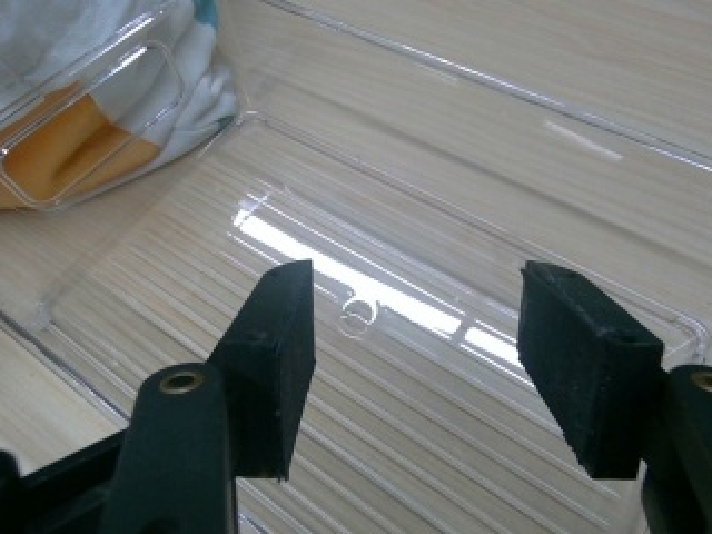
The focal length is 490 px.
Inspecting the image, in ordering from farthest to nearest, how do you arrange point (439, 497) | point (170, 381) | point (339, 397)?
point (339, 397), point (439, 497), point (170, 381)

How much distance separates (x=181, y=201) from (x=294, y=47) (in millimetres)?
131

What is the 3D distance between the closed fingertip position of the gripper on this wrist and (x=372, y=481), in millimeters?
97

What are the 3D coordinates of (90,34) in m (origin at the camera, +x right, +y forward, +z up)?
(-0.107, 0.198, 0.093)

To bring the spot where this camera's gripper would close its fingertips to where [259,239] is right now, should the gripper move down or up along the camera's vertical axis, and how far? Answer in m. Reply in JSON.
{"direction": "up", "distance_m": 0.020}

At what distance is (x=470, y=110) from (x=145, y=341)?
20.5cm

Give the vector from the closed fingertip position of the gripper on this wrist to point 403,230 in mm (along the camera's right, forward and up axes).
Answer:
(9, 120, 24)

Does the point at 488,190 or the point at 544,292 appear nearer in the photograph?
the point at 544,292

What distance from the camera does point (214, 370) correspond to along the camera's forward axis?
0.231ft

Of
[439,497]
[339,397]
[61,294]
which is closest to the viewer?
[439,497]

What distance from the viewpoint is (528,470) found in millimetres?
174

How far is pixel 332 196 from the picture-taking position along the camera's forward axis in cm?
24.6

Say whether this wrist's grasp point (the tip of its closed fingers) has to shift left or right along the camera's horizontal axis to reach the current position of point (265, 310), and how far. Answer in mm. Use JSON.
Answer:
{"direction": "left", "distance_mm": 29}

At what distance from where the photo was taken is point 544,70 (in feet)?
0.927

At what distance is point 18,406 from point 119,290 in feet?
0.195

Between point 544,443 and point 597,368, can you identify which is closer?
point 597,368

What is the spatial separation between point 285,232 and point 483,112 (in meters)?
0.131

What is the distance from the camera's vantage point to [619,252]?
217mm

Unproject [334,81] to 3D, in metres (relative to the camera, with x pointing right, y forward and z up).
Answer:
(-0.012, 0.291, 0.112)

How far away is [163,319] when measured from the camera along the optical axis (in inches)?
8.56

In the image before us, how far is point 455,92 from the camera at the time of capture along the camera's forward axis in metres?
0.278

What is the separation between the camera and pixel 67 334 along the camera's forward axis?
0.218 meters

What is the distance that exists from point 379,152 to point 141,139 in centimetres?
12.2

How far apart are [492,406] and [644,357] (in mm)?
126

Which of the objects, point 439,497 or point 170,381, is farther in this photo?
point 439,497

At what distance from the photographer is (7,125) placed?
195 mm

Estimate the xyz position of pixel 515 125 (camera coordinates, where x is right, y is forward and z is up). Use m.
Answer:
(0.087, 0.261, 0.078)
